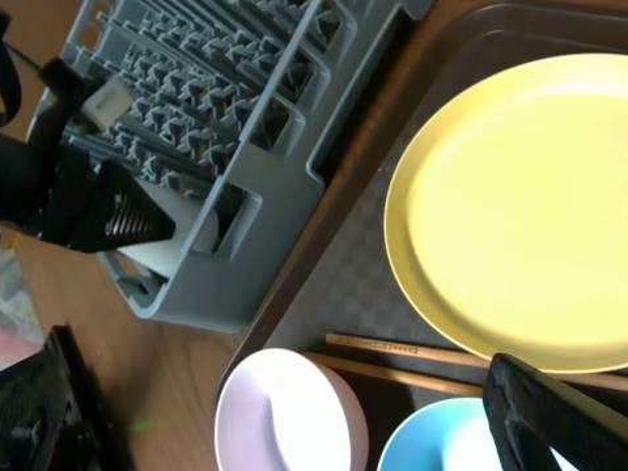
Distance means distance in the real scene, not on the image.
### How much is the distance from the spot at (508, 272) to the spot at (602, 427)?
8.7 inches

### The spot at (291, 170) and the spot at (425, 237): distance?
4.5 inches

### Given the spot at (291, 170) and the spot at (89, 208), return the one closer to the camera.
the spot at (89, 208)

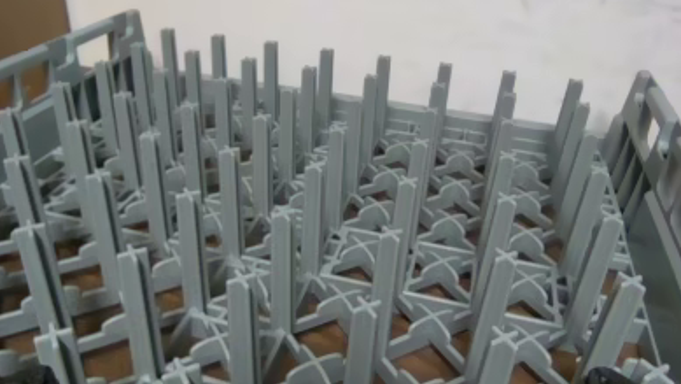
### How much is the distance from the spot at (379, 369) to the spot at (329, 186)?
5.7 inches

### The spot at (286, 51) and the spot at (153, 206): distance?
12.2 inches

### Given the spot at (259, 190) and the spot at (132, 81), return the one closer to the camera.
the spot at (259, 190)

